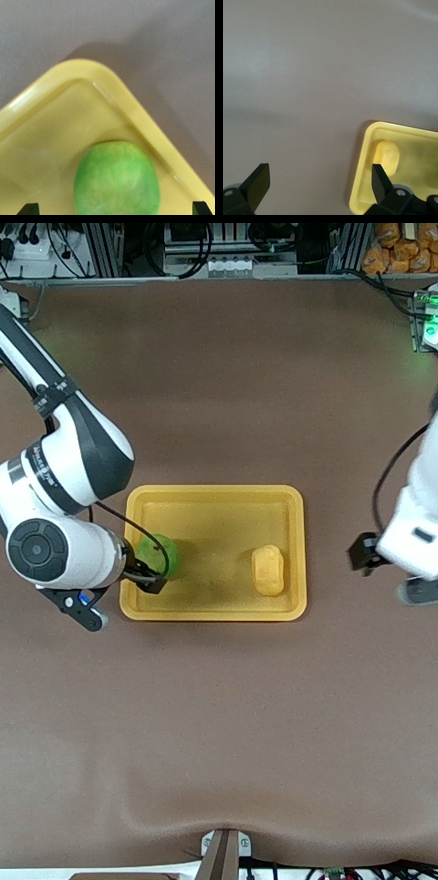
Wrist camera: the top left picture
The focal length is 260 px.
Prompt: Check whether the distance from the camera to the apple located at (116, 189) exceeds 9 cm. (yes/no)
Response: Yes.

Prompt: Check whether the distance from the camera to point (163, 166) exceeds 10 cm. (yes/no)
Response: Yes.

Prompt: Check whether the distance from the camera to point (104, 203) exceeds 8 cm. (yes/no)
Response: Yes.

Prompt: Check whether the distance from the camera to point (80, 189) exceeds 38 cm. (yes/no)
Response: No.

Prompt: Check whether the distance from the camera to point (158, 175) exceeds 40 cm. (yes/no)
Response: No.

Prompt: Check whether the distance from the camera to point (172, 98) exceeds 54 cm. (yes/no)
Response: No.

